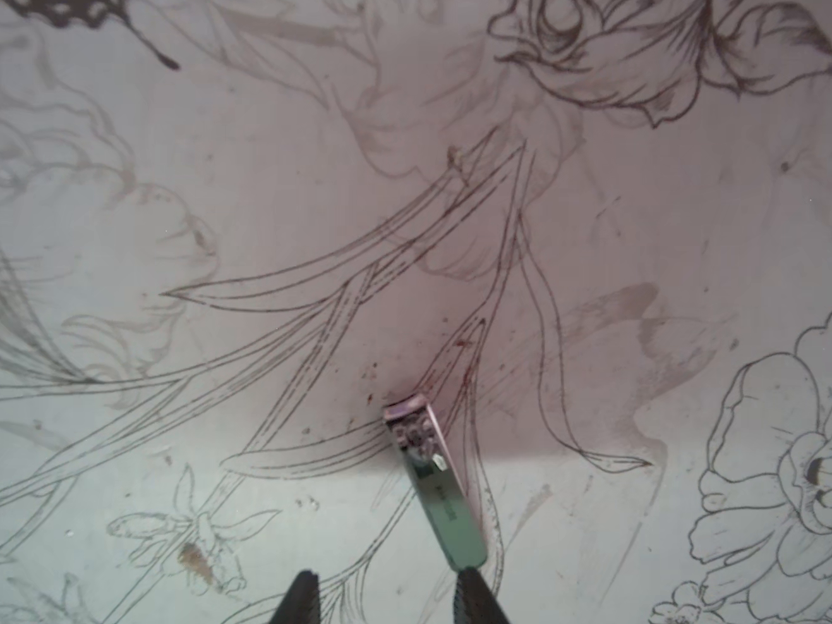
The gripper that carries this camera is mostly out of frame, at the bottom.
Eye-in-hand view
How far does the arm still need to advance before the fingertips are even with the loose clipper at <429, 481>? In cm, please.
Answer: 3 centimetres
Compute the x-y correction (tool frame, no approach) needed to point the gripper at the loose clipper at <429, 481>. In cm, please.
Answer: right 1 centimetre, up 1 centimetre
